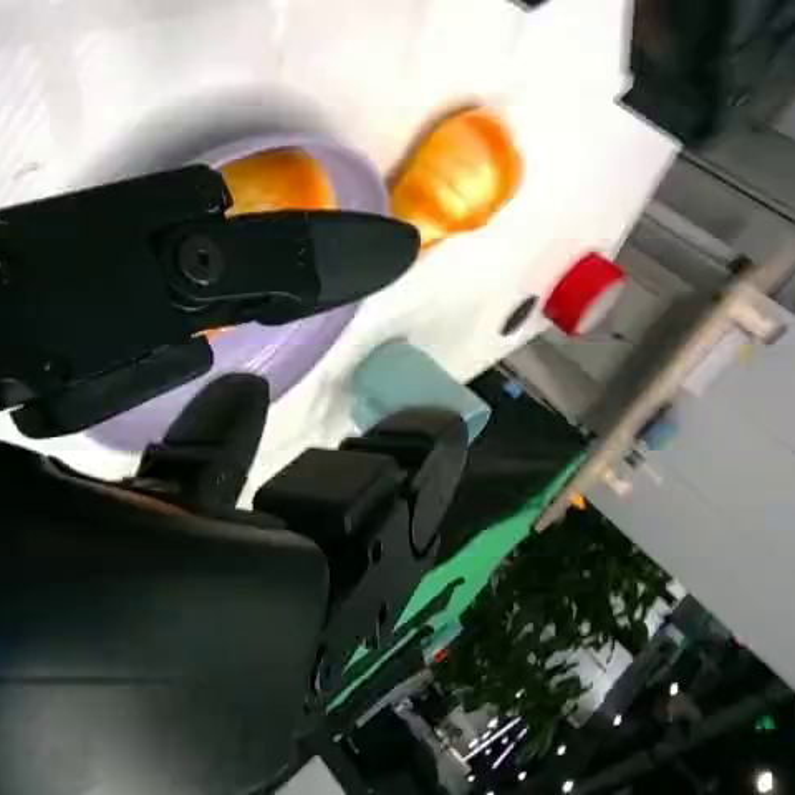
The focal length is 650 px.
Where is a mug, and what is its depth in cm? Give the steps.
Pixel: (408, 390)
Edges: (349, 383), (479, 397)
Span in the image = sqrt((479 - 349)^2 + (397 - 383)^2) = 131 px
True span: about 10.6 cm
Distance from the camera = focal length * true span / span in the image = 650 * 10.6 / 131 = 52.6 cm
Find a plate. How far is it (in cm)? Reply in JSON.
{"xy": [267, 355], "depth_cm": 41.7}
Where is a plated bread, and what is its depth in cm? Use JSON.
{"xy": [270, 176], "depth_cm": 28.5}
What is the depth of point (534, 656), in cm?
368.6
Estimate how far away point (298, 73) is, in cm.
28.1
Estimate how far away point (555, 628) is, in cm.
363.5
